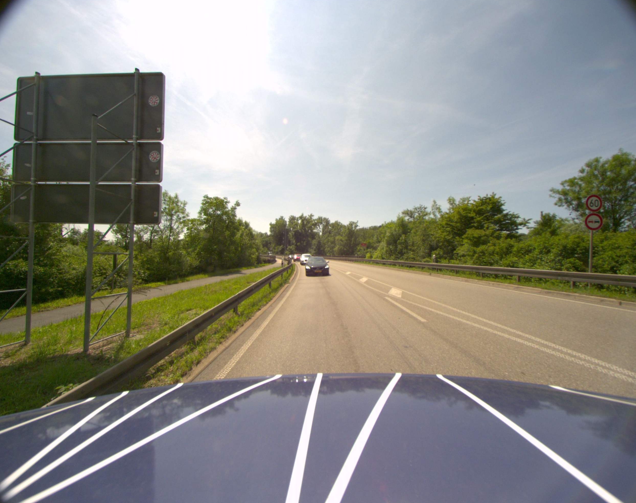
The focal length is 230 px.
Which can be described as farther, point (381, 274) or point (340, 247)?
point (340, 247)

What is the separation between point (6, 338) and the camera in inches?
228

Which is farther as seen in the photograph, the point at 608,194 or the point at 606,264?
the point at 608,194

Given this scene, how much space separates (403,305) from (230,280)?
10.9 meters

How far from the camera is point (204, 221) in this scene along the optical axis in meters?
19.9

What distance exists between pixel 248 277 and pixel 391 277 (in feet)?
33.0

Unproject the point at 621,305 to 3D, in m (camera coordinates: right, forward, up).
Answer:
(7.90, 5.92, -1.41)

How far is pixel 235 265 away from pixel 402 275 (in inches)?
685

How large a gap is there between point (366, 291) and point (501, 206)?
52.4 feet

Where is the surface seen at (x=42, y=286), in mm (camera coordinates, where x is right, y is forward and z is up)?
(-10742, 9141, -1376)

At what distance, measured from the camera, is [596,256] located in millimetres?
10135

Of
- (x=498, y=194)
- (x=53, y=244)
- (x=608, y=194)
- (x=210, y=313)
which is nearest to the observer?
(x=210, y=313)

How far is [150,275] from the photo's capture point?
46.9ft

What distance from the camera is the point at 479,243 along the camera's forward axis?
1628 centimetres

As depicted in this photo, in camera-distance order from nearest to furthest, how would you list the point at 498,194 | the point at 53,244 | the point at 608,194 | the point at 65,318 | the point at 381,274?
the point at 65,318 → the point at 53,244 → the point at 381,274 → the point at 498,194 → the point at 608,194

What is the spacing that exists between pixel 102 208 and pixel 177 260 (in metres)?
14.1

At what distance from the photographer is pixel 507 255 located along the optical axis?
13.5 m

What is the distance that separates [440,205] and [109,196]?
1179 inches

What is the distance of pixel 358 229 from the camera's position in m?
65.0

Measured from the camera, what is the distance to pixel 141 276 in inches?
549

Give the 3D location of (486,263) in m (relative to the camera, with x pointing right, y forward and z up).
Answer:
(10.41, 14.16, -0.73)

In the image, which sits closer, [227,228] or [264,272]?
[264,272]

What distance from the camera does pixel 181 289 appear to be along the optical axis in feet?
42.1
